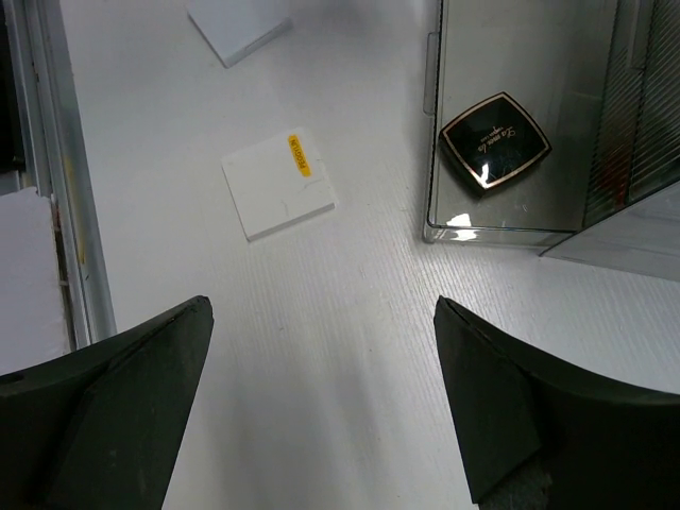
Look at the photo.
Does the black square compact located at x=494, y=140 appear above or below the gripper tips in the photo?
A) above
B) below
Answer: A)
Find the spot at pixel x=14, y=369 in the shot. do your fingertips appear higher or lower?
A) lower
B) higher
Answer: B)
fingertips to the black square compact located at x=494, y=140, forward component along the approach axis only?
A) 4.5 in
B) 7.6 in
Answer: B)
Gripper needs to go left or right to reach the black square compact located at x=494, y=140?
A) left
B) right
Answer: B)
